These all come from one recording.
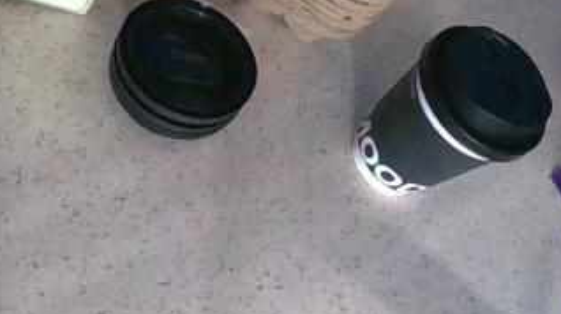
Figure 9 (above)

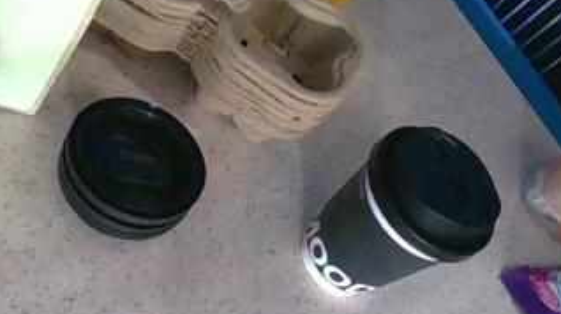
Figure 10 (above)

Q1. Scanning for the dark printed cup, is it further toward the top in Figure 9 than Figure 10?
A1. yes

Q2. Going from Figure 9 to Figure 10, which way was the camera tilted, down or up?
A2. up

